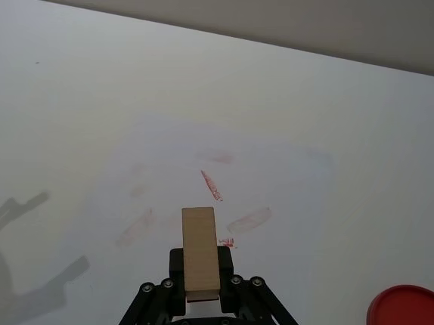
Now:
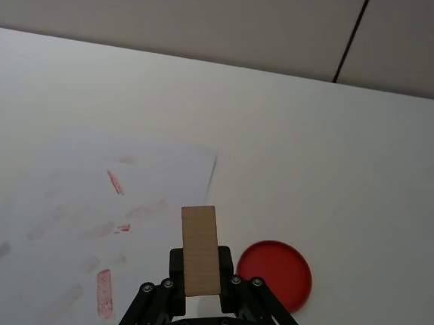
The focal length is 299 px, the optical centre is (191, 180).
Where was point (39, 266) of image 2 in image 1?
[126, 285]
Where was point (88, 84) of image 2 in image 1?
[166, 65]
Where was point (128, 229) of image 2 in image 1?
[232, 244]
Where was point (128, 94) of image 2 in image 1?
[215, 79]
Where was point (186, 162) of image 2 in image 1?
[294, 166]
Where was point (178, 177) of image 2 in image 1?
[287, 184]
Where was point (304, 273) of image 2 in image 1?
out of view
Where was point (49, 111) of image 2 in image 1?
[124, 95]
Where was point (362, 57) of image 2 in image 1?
out of view
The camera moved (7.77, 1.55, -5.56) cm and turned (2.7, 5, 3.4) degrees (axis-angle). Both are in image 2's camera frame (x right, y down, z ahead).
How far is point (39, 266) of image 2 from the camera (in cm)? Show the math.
In image 1: (126, 285)
Lens distortion: small
Without the rotation = (126, 285) rotated by (-2.7, -5, -3.4) degrees = (104, 308)
Shift in x = 104 - 39 = 65 px
Pixels from centre = 104 - 191 = -87 px
Depth = (focal length × move right - pixels from centre × move ahead) / shift = (299 × 7.77 - (-87) × (-5.56)) / 65 = (2323.23 - 483.72) / 65 = 1839.51 / 65 = 28.3 cm
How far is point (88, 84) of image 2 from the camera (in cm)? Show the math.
In image 1: (166, 65)
Lens distortion: small
Without the rotation = (166, 65) rotated by (-2.7, -5, -3.4) degrees = (134, 82)
Shift in x = 134 - 88 = 46 px
Pixels from centre = 134 - 191 = -57 px
Depth = (focal length × move right - pixels from centre × move ahead) / shift = (299 × 7.77 - (-57) × (-5.56)) / 46 = (2323.23 - 316.92) / 46 = 2006.31 / 46 = 43.6 cm
